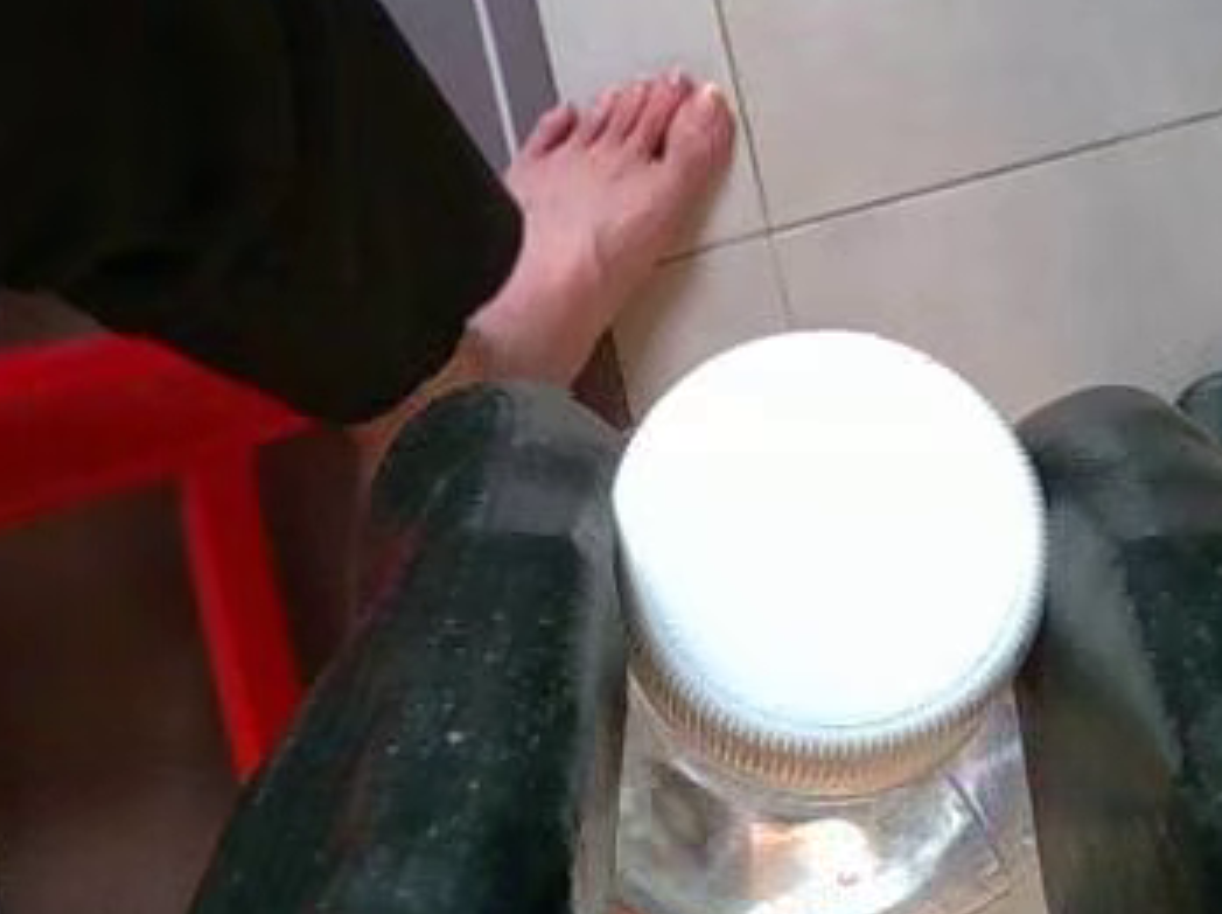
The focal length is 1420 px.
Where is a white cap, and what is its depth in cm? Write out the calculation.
Pixel: (828, 502)
Opposite edges: (828, 334), (828, 793)
Apparent size = 793 - 334 = 459 px
True size ≈ 3.0 cm
Depth = focal length × true size / apparent size = 1420 × 3.0 / 459 = 9.3 cm
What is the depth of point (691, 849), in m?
0.11
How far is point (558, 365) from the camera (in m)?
0.63
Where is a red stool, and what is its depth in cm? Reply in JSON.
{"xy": [1, 439], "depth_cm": 48.7}
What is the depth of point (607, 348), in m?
0.71
